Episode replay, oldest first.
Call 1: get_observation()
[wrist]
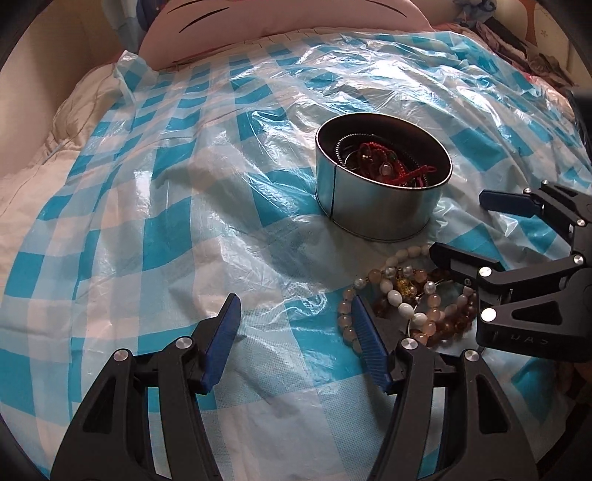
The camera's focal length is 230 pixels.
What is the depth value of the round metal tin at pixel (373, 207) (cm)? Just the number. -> 12.7
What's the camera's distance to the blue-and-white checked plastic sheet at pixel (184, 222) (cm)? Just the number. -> 16.8
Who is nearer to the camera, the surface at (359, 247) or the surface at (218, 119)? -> surface at (359, 247)
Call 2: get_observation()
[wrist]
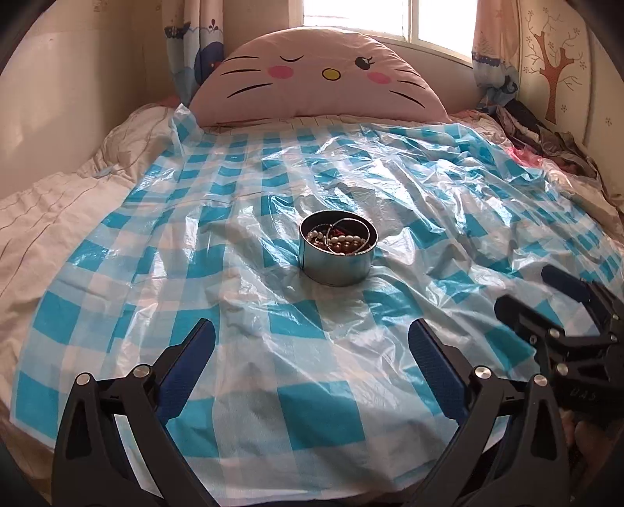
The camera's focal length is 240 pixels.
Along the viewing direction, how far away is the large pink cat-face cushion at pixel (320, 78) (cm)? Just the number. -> 74.2
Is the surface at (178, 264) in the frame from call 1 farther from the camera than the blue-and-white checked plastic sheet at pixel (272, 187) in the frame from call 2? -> no
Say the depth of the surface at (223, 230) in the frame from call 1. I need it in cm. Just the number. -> 15.8
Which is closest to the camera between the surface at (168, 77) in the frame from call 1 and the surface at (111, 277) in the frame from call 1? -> surface at (111, 277) in the frame from call 1
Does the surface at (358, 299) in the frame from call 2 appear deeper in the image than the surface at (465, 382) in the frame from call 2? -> yes
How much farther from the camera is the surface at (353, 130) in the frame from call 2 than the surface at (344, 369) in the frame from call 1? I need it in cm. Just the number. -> 65.5
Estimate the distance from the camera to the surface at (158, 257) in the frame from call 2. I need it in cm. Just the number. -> 29.7
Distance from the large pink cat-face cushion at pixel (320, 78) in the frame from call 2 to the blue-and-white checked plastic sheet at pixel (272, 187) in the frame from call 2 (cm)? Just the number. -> 62.1
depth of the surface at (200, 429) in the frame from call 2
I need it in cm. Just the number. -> 13.6
